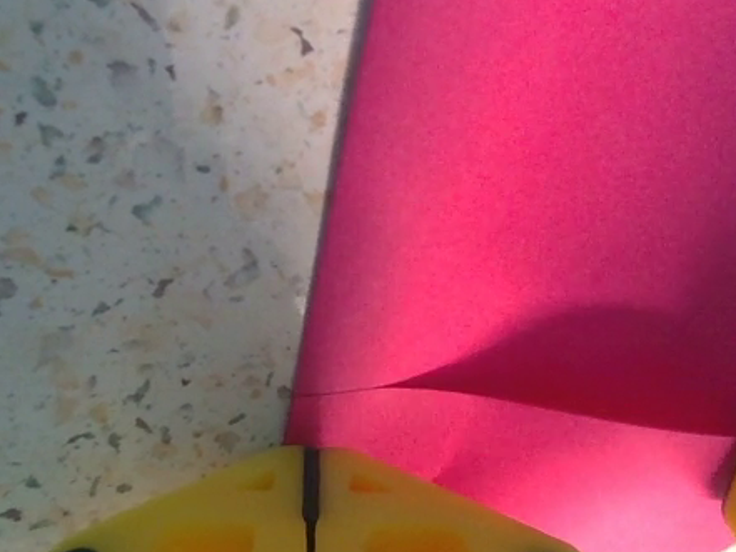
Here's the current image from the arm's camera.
How far must the jaws travel forward to reach the level of the pink paper at (576, 292)? Roughly 2.0 centimetres.
You're trying to reach the pink paper at (576, 292). Move left or right? Right!
